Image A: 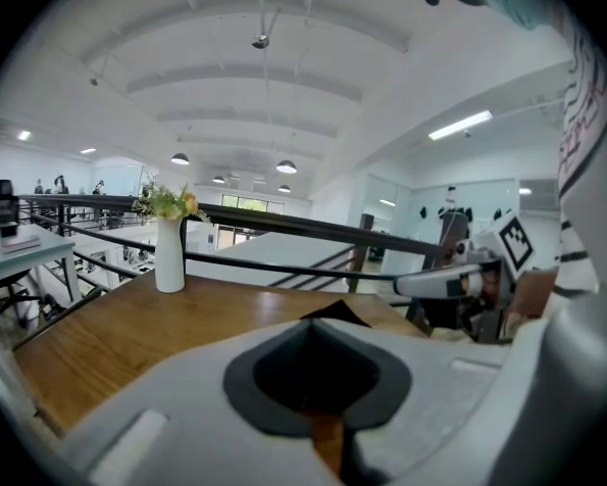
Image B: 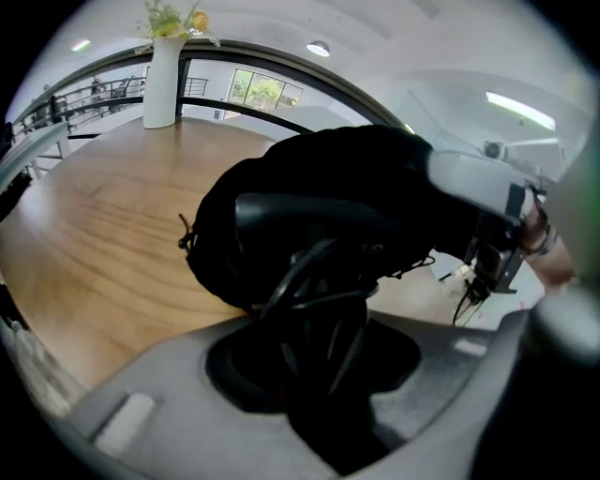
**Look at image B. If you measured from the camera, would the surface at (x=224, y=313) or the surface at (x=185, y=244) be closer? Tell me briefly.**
Looks like the surface at (x=224, y=313).

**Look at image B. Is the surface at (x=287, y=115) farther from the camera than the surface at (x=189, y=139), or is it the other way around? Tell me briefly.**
The surface at (x=287, y=115) is farther.

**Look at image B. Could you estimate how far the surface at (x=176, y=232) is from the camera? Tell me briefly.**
It's roughly 0.11 m from the lens.

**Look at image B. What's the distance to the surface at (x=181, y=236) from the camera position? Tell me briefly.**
Close to 0.12 m.

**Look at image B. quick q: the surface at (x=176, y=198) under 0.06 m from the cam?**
no

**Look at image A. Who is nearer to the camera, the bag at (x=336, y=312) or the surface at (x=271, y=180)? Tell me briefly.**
The bag at (x=336, y=312) is closer to the camera.

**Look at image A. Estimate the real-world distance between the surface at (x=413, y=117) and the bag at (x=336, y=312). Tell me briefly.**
Just about 2.15 m.

